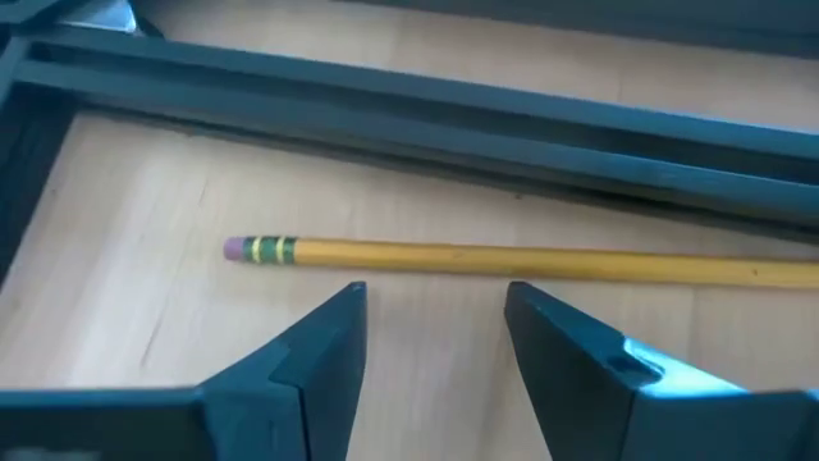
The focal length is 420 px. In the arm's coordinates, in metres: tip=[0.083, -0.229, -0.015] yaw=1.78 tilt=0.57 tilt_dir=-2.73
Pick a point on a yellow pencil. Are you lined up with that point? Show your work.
Yellow pencil: pixel (513, 260)
Where the gripper would land: (448, 301)
Error right in the image ≈ 0.017 m
Error up in the image ≈ 0.010 m
Image right, in the arm's axes = (cos(yaw), sin(yaw)) = (cos(1.78), sin(1.78)) = (-0.208, 0.978)
Image up, in the arm's axes = (-sin(yaw), cos(yaw)) = (-0.978, -0.208)
Move = error right · image right + error up · image up = 0.017 · (-0.208, 0.978) + 0.010 · (-0.978, -0.208) = (-0.013, 0.015) m
Goal = tip + move = (0.083, -0.229) + (-0.013, 0.015) = (0.070, -0.214) m
Length of the move = √((-0.013)² + 0.015²) = 0.01985 m
Lined up (within 0.02 m)? 0.01985 < 0.02, so yes
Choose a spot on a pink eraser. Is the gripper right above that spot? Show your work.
Pink eraser: pixel (236, 250)
Where the gripper would land: (448, 301)
Error right in the image ≈ -0.058 m
Error up in the image ≈ 0.013 m
Image right, in the arm's axes = (cos(yaw), sin(yaw)) = (cos(1.78), sin(1.78)) = (-0.208, 0.978)
Image up, in the arm's axes = (-sin(yaw), cos(yaw)) = (-0.978, -0.208)
Move = error right · image right + error up · image up = -0.058 · (-0.208, 0.978) + 0.013 · (-0.978, -0.208) = (-0.001, -0.059) m
Goal = tip + move = (0.083, -0.229) + (-0.001, -0.059) = (0.082, -0.288) m
Length of the move = √((-0.001)² + (-0.059)²) = 0.059 m
Lined up (within 0.02 m)? 0.059 ≥ 0.02, so no
